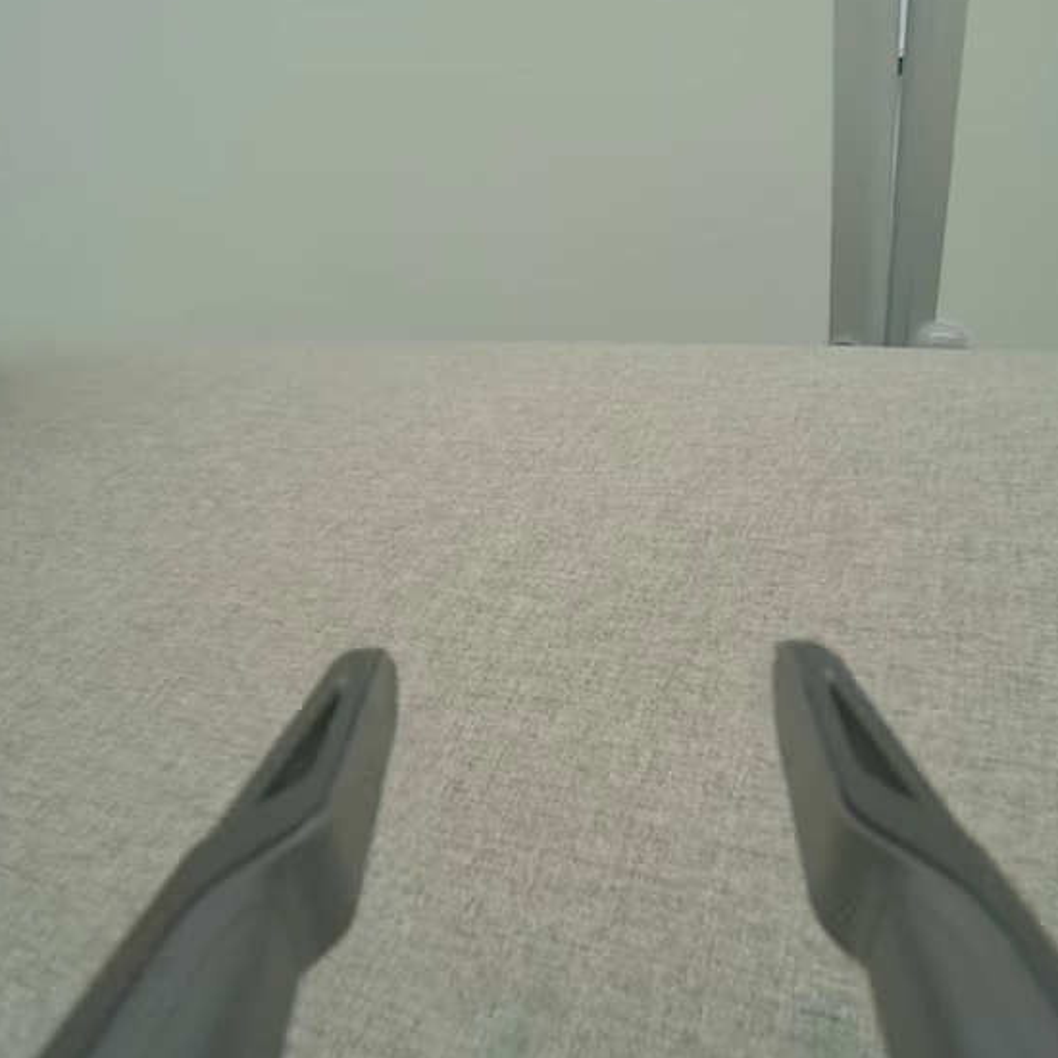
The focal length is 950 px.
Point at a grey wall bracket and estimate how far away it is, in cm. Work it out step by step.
Location: (895, 66)
Opposite edges: (834, 127), (955, 128)
Apparent span = sqrt((955 - 834)^2 + (128 - 127)^2) = 121 px
True span ≈ 7.1 cm
Distance = focal length * true span / apparent span = 950 * 7.1 / 121 = 55.7 cm
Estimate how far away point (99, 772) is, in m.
0.208
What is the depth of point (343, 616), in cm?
23.8
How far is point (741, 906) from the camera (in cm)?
15.8
